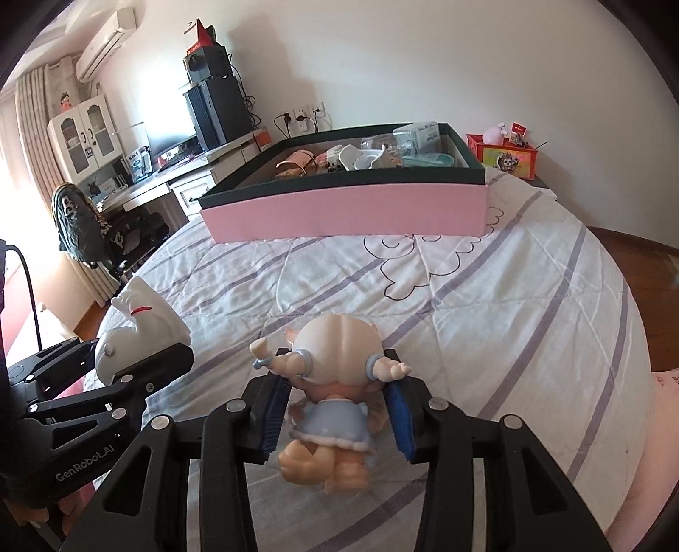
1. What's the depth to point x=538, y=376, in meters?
0.098m
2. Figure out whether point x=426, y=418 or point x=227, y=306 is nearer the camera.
Point x=426, y=418
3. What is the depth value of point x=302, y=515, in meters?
0.080m
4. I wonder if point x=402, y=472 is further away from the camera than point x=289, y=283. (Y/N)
N
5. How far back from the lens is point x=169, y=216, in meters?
1.961m
